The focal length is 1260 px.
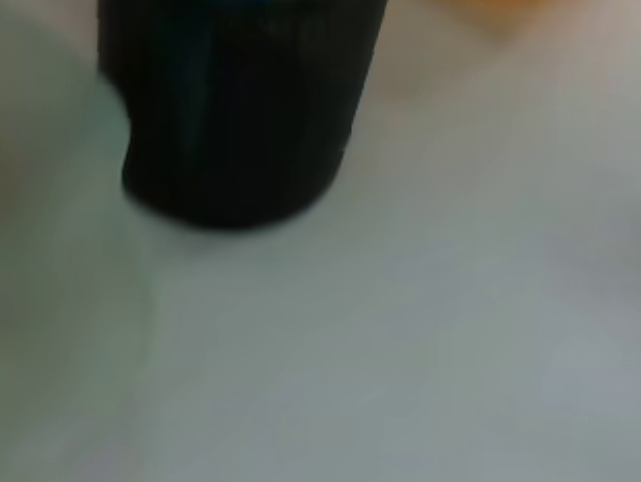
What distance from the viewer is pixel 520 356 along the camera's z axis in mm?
370

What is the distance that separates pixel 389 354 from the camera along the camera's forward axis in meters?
0.364

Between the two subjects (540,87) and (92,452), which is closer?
(92,452)

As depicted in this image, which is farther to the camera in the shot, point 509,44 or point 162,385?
point 509,44

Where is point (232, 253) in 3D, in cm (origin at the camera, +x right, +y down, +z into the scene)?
(-2.6, 0.4, 37.5)

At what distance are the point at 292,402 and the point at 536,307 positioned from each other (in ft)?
0.268

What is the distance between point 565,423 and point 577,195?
81 mm

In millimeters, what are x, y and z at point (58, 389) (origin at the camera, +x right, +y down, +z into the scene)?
(-72, 41, 341)

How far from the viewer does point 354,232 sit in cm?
38.5

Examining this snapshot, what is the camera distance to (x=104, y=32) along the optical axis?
0.337 m

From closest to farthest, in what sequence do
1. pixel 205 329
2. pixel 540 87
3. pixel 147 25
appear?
pixel 147 25 → pixel 205 329 → pixel 540 87

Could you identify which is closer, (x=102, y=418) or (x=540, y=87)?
(x=102, y=418)

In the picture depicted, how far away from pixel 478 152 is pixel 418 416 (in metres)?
0.098

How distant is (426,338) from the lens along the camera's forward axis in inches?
14.53

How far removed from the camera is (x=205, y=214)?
0.370m

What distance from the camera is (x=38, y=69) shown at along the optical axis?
33.6 centimetres

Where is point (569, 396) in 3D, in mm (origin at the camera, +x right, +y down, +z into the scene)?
(71, 44, 366)

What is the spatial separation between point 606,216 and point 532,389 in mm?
70

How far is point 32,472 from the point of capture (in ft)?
1.075

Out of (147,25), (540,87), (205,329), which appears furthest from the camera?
(540,87)

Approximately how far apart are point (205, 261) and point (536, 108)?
12.7cm

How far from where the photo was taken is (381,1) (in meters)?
0.320

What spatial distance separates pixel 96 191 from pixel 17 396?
61mm
